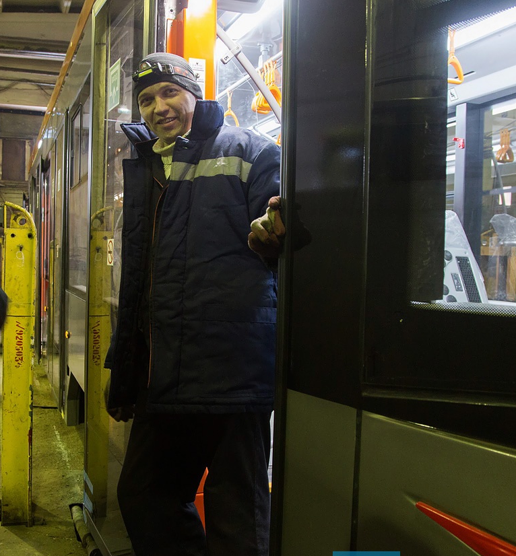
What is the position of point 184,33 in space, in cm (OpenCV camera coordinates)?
(-26, -86, 205)

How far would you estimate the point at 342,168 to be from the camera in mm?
936

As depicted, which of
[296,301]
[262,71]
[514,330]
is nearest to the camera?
[514,330]

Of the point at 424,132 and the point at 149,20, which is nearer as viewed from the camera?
the point at 424,132

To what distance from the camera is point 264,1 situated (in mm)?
2691

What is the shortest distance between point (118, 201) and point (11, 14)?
8.16 m

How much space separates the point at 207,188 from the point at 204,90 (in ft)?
2.39

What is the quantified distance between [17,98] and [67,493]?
8919 mm

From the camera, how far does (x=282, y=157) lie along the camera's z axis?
1091 millimetres

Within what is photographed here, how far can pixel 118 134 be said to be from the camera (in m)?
2.48

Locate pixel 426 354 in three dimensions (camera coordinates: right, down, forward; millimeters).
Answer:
(239, 108, 823)

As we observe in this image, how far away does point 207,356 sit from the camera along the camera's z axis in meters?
1.47

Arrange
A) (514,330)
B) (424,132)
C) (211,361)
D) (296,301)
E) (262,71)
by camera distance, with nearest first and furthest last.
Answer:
(514,330), (424,132), (296,301), (211,361), (262,71)

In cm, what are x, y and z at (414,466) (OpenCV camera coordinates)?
(22, 26, 81)

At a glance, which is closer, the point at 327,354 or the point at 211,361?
the point at 327,354

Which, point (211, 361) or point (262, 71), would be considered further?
point (262, 71)

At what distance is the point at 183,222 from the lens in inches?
61.9

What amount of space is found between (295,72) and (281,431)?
656 millimetres

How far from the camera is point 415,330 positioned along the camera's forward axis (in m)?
0.84

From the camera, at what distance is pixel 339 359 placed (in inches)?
36.7

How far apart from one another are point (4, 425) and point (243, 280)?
214 cm

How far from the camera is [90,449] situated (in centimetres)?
266

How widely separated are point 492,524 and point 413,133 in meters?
0.54
